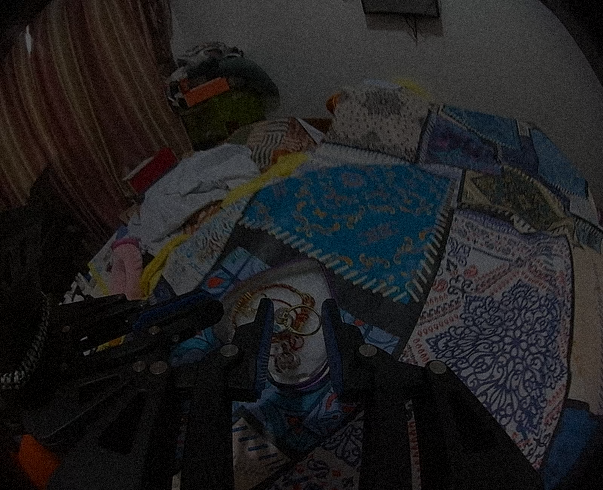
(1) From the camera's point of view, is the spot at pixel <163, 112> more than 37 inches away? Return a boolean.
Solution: True
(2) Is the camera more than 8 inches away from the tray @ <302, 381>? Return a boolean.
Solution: False
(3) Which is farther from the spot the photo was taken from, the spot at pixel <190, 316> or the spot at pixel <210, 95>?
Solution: The spot at pixel <210, 95>
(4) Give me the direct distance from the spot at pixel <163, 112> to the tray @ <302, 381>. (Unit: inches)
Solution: 71.7 inches
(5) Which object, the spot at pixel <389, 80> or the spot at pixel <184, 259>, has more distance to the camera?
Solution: The spot at pixel <389, 80>
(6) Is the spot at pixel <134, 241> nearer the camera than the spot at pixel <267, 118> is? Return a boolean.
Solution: True
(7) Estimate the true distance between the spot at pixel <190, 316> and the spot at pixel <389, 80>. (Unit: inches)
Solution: 56.5 inches
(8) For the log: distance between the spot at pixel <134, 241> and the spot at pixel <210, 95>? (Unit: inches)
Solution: 41.4 inches
